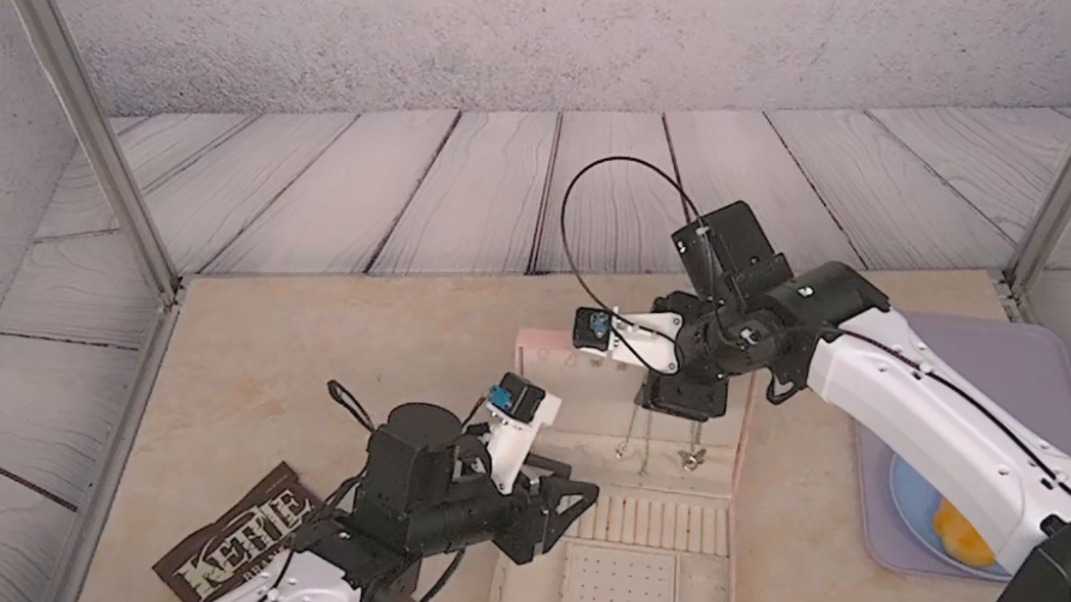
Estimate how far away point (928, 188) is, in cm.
116.3
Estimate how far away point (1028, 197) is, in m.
1.171
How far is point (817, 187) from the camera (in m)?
1.165
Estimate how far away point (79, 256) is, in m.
1.067
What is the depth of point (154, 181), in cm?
115.6
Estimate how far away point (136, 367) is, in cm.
120.2
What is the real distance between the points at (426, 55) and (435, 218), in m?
0.235
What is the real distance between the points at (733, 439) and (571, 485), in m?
0.213
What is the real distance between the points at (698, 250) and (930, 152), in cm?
59.2
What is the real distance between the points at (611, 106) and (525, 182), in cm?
15.2
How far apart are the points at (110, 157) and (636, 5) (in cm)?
64.8
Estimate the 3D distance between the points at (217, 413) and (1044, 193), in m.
1.079
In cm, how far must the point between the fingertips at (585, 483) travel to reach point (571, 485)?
5.7
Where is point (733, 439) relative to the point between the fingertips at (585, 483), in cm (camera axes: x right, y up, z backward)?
15.0, 3.2, -7.9
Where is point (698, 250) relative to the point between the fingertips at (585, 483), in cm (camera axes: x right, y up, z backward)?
7.9, 19.7, 13.1
